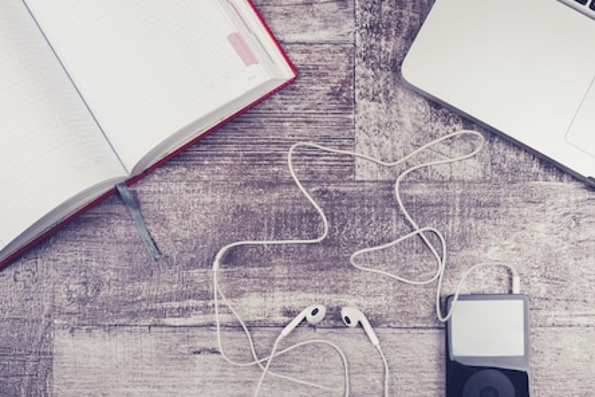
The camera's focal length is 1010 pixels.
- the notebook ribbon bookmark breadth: 0.8 cm
